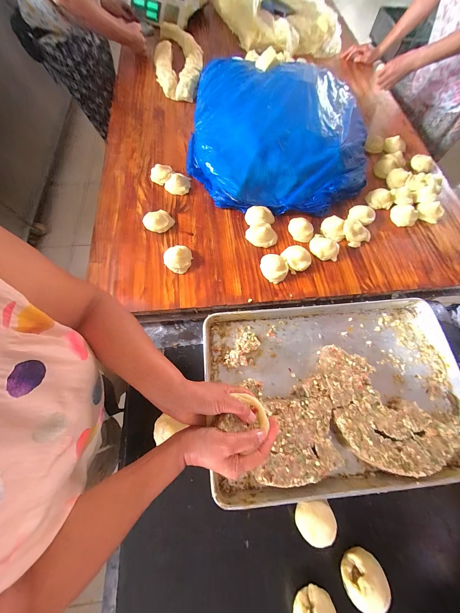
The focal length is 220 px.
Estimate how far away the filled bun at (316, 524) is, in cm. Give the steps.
Edge pixels: (316, 500), (316, 548)
Physical size ≈ 9.5 cm
Apparent size = 548 − 500 = 48 px
Distance from the camera = focal length × physical size / apparent size = 220 × 9.5 / 48 = 43.5 cm
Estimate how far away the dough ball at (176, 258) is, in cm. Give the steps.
Edge pixels: (163, 259), (192, 259)
Physical size ≈ 8.3 cm
Apparent size = 192 − 163 = 29 px
Distance from the camera = focal length × physical size / apparent size = 220 × 8.3 / 29 = 63.0 cm
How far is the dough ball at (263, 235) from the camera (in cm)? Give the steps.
Edge pixels: (244, 235), (277, 235)
Physical size ≈ 9.8 cm
Apparent size = 277 − 244 = 33 px
Distance from the camera = focal length × physical size / apparent size = 220 × 9.8 / 33 = 65.3 cm
